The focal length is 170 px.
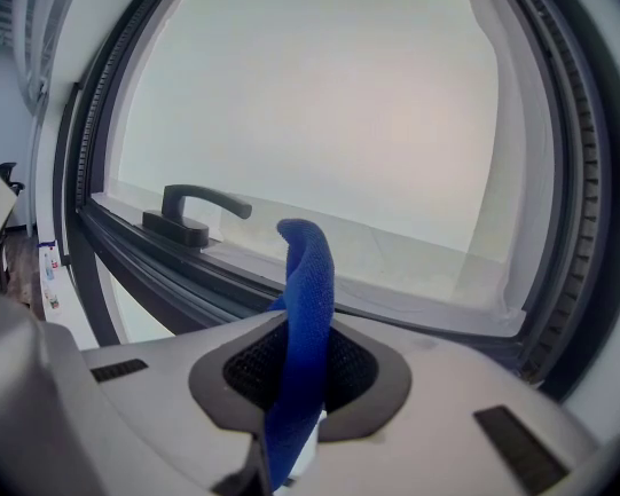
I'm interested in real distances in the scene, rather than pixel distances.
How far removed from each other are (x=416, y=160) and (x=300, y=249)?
122 mm

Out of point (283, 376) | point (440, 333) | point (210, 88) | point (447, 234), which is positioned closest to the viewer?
point (283, 376)

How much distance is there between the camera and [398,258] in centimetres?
14.7

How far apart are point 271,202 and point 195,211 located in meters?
0.112

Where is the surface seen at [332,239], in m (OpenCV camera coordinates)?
(0.021, -0.007, 0.158)

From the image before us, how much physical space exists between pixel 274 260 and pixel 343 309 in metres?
0.085

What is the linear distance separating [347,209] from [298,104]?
11.3 cm

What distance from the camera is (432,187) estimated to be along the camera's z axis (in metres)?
0.125

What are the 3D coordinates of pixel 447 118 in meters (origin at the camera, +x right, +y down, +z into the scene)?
(0.123, -0.110, 0.104)

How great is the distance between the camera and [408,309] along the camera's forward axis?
0.428 feet

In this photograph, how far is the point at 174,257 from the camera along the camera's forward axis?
0.143 metres

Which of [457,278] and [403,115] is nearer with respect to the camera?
[403,115]

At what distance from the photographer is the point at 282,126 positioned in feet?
0.470

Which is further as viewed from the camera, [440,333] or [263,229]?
[263,229]

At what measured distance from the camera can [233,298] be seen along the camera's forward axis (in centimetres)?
12.9

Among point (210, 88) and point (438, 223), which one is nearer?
point (438, 223)

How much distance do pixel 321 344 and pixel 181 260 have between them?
14.4 centimetres

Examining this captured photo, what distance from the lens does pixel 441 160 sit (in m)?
0.116

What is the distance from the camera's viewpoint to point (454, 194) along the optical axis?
121 mm

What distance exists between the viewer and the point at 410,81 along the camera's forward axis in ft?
0.336

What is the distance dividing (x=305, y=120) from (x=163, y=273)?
0.201 metres

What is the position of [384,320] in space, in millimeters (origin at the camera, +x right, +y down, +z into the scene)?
(54, 53, 118)

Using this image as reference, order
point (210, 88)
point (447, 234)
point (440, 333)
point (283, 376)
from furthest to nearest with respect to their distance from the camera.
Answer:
point (210, 88) → point (447, 234) → point (440, 333) → point (283, 376)
